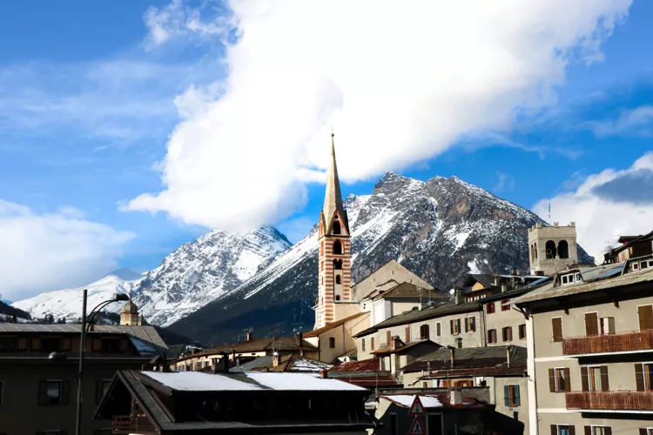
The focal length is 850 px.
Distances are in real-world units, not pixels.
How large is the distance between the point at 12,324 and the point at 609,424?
4508 cm

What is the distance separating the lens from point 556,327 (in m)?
57.9

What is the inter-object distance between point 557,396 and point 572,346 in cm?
497

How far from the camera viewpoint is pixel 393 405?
191 ft

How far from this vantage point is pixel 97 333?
2655 inches

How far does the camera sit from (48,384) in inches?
2489

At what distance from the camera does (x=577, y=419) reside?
181 feet

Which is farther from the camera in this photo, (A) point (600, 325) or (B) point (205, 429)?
(A) point (600, 325)

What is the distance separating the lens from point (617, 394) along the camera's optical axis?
50562 millimetres

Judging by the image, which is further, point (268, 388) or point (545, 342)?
point (545, 342)

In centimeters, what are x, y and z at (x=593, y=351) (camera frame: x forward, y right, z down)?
(5247, 1648, 825)

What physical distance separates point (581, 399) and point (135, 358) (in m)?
33.7

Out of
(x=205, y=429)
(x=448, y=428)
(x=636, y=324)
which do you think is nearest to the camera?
(x=205, y=429)

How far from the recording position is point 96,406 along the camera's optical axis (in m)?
64.5

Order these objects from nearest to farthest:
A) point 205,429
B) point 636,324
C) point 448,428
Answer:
1. point 205,429
2. point 636,324
3. point 448,428

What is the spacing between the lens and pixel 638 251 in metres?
75.4

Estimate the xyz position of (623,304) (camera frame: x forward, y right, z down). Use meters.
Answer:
(52.06, 18.21, 5.31)

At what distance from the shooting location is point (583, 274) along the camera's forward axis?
59.2m

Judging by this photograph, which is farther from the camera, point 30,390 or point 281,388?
point 30,390

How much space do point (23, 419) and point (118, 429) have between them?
676 inches

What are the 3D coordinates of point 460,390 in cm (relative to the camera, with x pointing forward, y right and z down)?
(6362, 1001, 1294)

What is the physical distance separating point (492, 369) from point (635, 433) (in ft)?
61.7

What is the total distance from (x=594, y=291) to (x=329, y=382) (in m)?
17.6
